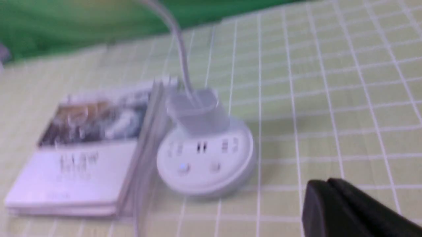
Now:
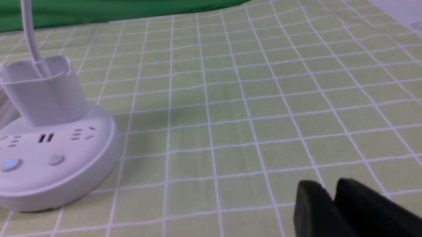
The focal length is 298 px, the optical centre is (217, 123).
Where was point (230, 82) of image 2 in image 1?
[353, 85]
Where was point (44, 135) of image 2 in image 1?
[199, 143]
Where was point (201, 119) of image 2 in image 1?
[327, 128]
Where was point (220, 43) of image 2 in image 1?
[338, 38]
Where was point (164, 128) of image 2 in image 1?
[291, 135]
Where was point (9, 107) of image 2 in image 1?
[164, 112]
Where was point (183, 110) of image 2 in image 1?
[307, 116]
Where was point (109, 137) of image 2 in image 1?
[250, 148]
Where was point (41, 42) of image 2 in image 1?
[171, 45]
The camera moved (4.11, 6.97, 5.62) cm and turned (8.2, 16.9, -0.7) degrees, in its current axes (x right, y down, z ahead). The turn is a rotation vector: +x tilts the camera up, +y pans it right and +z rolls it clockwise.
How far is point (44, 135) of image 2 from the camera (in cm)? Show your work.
Same point in image 1: (199, 143)
Lens distortion: small
Corrected for the turn = (199, 143) rotated by (-8.2, -16.9, 0.7) degrees = (104, 189)
Disparity in x = 104 - 44 = 60 px
Pixels from centre = 104 - 217 = -113 px
Depth = (focal length * move right - pixels from centre * move ahead) / disparity = (298 * 4.11 - (-113) * 5.62) / 60 = (1224.78 - (-635.06)) / 60 = 1859.84 / 60 = 31.0 cm
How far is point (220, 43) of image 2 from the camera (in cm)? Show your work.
Same point in image 1: (338, 38)
Lens distortion: small
Corrected for the turn = (338, 38) rotated by (-8.2, -16.9, 0.7) degrees = (243, 88)
Disparity in y = 88 - 43 = 45 px
Pixels from centre = 88 - 123 = -35 px
Depth = (focal length * move down - pixels from centre * move ahead) / disparity = (298 * 6.97 - (-35) * 5.62) / 45 = (2077.06 - (-196.7)) / 45 = 2273.76 / 45 = 50.5 cm
